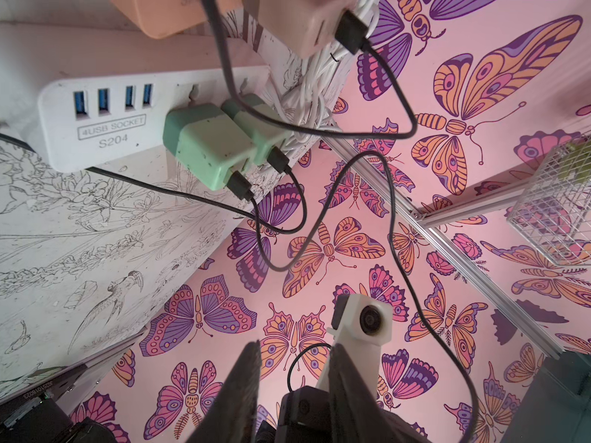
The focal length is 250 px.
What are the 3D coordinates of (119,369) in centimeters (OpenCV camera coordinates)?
(-44.2, 34.9, 63.5)

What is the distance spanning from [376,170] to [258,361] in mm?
754

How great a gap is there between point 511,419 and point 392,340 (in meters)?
0.411

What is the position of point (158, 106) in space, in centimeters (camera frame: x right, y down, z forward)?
(-7.8, -6.2, 14.1)

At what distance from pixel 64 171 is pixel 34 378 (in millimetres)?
381

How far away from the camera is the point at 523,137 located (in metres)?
0.419

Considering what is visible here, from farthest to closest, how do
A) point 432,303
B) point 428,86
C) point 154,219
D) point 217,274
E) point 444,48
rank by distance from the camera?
point 432,303 → point 217,274 → point 428,86 → point 444,48 → point 154,219

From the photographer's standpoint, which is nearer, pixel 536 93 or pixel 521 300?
pixel 536 93

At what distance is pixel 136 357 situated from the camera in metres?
0.643

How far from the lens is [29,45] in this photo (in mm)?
95

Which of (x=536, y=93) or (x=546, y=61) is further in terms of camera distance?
(x=536, y=93)

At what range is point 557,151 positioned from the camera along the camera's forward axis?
13.36 inches

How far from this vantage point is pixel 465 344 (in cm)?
74.5

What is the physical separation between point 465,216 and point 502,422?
0.602 metres

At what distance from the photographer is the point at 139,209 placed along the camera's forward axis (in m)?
0.256

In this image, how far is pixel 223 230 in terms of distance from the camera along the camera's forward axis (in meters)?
0.591

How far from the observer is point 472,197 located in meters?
0.592
